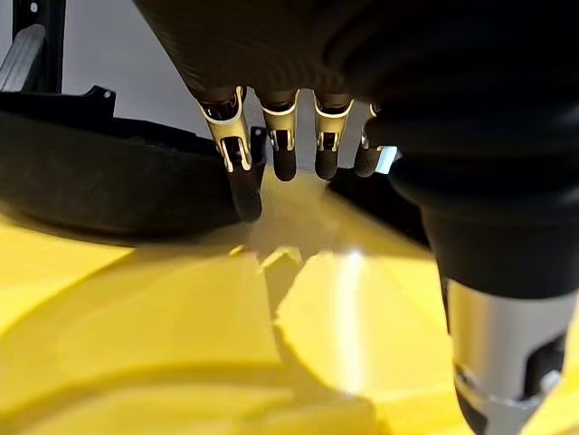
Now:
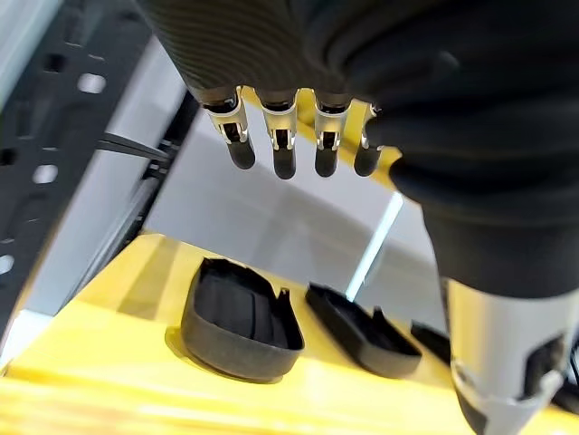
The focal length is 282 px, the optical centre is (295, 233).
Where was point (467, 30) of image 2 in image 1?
on the gripper
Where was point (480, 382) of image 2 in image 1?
on the gripper
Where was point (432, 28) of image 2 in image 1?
on the gripper
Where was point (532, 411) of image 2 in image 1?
on the gripper
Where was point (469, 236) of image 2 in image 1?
on the gripper
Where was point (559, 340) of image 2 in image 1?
on the gripper
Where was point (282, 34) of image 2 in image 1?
on the gripper
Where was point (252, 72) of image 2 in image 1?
on the gripper
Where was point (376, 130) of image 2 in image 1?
on the gripper
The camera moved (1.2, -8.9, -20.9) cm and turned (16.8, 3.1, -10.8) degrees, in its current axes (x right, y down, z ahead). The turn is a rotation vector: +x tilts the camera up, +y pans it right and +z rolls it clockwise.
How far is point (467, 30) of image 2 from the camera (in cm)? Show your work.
Match in image 1: it moves with the camera, so can't triangulate
Depth ≈ 4.4 cm
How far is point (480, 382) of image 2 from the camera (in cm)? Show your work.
Match in image 1: it moves with the camera, so can't triangulate
Depth ≈ 7.6 cm
